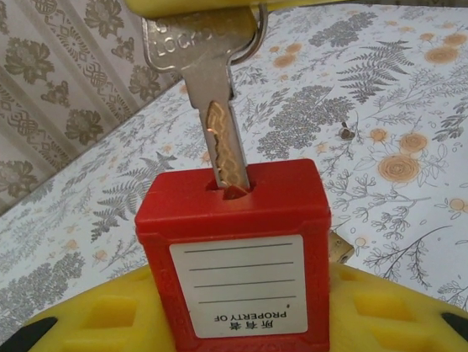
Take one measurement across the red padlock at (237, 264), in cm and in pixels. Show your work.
Physical size ≈ 3.6 cm
Endpoints: (153, 272), (327, 256)
Apparent size = √((327 − 153)² + (272 − 256)²) = 175 px
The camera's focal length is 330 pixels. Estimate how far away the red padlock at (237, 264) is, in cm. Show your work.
Depth = focal length × physical size ÷ apparent size = 330 × 3.6 ÷ 175 = 6.8 cm
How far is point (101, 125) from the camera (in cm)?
61.5
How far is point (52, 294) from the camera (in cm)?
37.2
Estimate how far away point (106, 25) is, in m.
0.563
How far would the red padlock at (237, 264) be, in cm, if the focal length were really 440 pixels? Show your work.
Depth = focal length × physical size ÷ apparent size = 440 × 3.6 ÷ 175 = 9.1 cm
